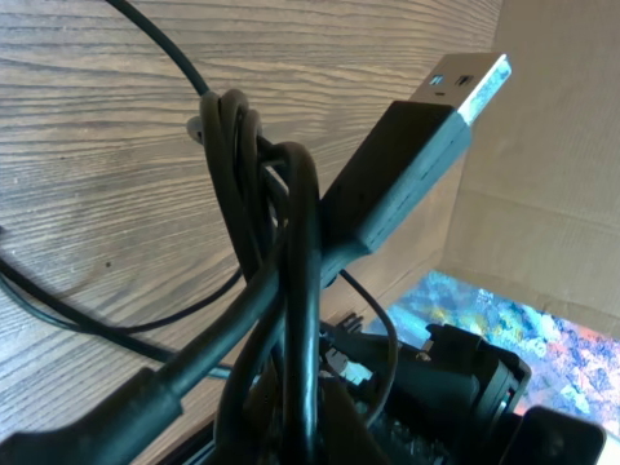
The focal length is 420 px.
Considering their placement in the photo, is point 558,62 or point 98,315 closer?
point 98,315

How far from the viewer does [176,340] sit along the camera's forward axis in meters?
0.373

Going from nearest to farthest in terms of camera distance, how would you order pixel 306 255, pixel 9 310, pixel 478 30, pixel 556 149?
pixel 306 255, pixel 9 310, pixel 478 30, pixel 556 149

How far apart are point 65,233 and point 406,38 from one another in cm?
45.8

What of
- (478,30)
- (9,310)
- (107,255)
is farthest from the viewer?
(478,30)

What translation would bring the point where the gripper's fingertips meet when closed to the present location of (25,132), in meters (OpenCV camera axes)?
(-0.154, -0.089, 0.132)

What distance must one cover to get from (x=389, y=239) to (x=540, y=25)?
476 millimetres

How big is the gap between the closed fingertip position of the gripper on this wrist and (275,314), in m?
0.018

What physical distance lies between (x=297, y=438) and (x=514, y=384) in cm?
16.6

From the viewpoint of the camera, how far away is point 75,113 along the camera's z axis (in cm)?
24.4

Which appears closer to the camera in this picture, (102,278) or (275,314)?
(275,314)

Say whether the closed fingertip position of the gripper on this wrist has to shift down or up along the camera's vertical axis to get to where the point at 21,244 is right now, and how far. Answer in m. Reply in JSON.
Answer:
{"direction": "up", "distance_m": 0.027}

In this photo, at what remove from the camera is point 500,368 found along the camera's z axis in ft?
0.645

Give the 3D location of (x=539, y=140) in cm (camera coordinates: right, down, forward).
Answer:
(43.7, -17.6, 79.9)

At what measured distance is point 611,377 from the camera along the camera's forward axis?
85.5 centimetres

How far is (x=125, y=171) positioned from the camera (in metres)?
0.283

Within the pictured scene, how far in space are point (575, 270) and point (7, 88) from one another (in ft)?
3.052

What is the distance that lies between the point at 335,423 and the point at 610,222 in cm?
89.4

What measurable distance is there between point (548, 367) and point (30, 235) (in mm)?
1022

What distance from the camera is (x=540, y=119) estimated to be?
788 millimetres

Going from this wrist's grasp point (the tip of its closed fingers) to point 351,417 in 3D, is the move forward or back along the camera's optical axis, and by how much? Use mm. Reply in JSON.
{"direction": "back", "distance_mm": 28}

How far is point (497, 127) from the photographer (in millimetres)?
837

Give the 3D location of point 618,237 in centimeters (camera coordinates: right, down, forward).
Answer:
(56.5, 0.8, 76.8)

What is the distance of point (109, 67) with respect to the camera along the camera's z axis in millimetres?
252

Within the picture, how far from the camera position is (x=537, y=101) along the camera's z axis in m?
0.782

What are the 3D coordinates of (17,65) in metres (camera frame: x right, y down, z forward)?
(-0.152, -0.087, 0.214)

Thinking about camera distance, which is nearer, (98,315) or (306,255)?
(306,255)
